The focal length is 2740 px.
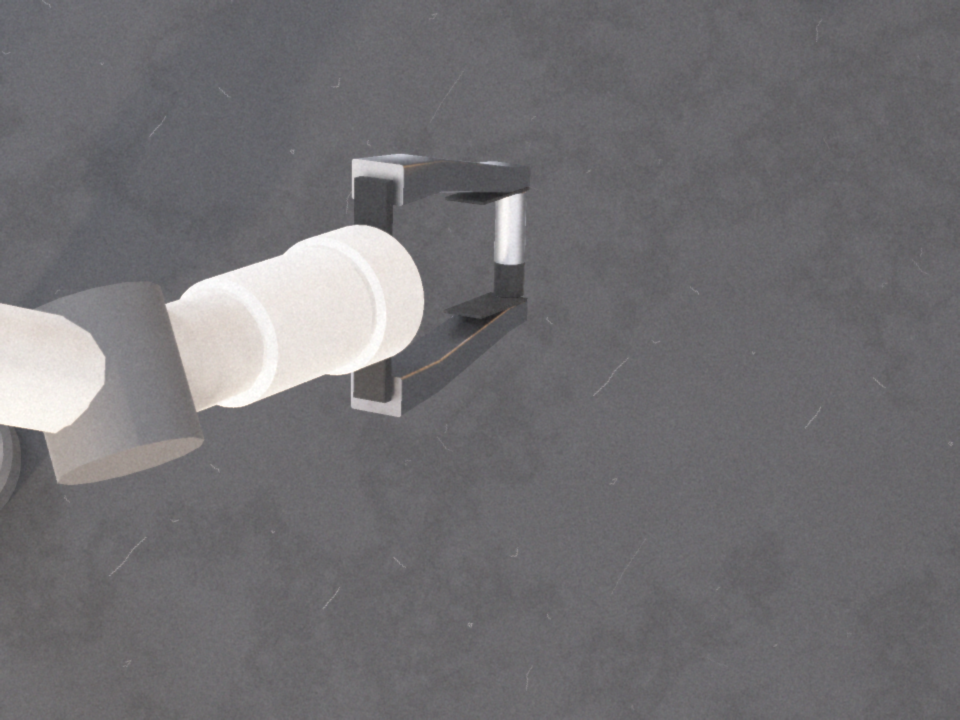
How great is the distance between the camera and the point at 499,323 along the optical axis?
1.261m

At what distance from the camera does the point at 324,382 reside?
1405 mm

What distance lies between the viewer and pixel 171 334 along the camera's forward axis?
3.379 ft

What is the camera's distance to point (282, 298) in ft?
3.571

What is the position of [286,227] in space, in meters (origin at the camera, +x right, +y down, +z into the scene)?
(-0.100, -0.069, 1.419)

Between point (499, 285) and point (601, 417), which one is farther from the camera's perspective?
point (601, 417)

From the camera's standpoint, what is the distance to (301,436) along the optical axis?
1.401m

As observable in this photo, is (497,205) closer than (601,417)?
Yes

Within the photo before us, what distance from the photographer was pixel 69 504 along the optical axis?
1394mm

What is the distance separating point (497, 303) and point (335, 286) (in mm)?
166

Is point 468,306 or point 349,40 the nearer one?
point 468,306

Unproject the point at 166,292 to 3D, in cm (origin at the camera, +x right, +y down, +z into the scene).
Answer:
(-16.2, -3.5, 141.3)

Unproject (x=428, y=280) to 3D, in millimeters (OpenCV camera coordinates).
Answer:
(-27, -41, 1415)

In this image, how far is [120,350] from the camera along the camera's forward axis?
1.006m

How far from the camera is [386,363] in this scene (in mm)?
1184

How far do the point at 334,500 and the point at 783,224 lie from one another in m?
0.273

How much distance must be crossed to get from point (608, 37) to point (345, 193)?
161mm

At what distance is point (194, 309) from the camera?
105.9cm

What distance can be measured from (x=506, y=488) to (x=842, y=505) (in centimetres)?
17.2

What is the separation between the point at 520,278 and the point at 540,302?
13.5cm

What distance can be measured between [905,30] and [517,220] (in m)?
0.288
